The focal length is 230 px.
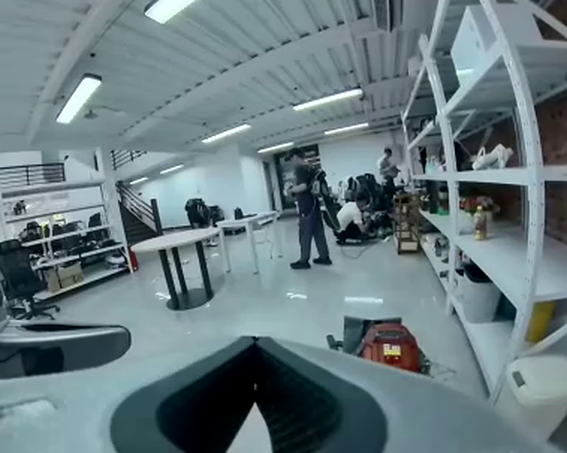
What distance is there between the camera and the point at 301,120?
5.039 meters

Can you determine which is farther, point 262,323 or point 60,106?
point 60,106

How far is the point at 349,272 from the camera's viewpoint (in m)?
2.598

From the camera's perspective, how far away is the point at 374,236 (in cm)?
387.5

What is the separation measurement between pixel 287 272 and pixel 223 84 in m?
2.768

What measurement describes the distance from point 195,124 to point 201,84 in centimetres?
150.0

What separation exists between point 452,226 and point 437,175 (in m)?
0.480

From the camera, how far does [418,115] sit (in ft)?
9.077

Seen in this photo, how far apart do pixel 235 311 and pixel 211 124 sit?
13.810 feet

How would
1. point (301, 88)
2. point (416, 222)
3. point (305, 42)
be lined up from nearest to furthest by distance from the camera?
point (305, 42) → point (416, 222) → point (301, 88)

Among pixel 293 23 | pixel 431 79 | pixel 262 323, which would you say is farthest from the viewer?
pixel 293 23

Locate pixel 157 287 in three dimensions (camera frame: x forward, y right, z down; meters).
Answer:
(2.797, -1.731, 0.863)

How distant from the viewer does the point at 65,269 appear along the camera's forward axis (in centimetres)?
252.4

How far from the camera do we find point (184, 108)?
3169mm

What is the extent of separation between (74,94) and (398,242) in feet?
14.062

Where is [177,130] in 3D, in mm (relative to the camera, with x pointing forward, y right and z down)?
(4241, -2209, -2041)

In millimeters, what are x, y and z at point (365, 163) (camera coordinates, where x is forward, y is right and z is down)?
(5465, 2073, -1561)

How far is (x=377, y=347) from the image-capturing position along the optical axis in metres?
0.775

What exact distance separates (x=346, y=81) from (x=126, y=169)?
16.858 ft

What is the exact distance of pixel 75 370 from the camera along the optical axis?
10.1 cm

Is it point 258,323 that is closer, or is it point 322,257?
point 258,323

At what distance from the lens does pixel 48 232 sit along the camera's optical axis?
2.633 m

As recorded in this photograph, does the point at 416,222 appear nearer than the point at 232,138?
Yes
